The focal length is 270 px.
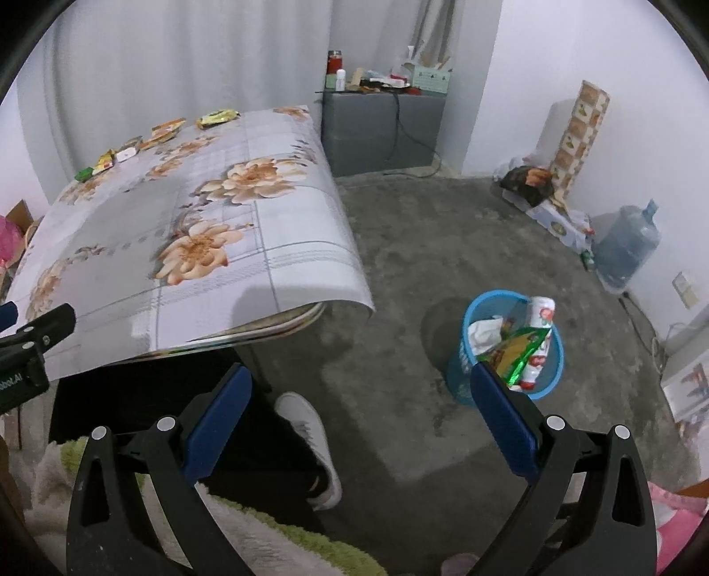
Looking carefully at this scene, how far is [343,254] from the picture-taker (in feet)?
0.77

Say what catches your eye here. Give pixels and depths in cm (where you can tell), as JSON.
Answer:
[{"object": "blue waste basket", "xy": [509, 349], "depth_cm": 44.3}, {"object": "white shoe", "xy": [309, 443]}, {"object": "white cup", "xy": [543, 312], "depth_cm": 46.8}, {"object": "grey cabinet", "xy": [380, 129], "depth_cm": 102.8}, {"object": "water jug", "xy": [626, 247]}]

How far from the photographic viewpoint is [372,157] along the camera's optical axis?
1.13 metres

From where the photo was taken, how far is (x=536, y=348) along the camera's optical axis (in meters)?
0.39

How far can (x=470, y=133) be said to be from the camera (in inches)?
42.89

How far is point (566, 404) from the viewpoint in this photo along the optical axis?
22.87 inches

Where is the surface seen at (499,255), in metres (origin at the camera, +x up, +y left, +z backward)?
(0.135, -0.513, -0.926)

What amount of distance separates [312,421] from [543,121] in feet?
5.86

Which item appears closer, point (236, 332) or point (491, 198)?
point (236, 332)

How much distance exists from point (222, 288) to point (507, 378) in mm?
443

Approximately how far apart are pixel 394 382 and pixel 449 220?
69.2 cm

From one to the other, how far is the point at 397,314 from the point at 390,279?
0.12 metres

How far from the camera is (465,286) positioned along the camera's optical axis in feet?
2.69

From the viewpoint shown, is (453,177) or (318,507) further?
(453,177)

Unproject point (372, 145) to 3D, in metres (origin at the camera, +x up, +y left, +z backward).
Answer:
(0.648, -0.047, -1.084)

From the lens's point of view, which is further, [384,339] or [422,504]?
[384,339]

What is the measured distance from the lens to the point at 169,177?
0.30 meters

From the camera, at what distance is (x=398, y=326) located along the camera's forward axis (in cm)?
71.9
